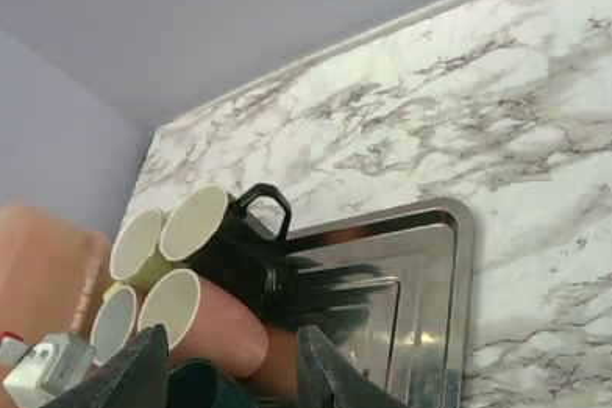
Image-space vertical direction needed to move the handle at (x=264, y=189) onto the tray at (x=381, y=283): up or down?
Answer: Down
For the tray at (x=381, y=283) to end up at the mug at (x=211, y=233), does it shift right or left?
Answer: Left
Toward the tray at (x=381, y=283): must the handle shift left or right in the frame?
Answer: Right
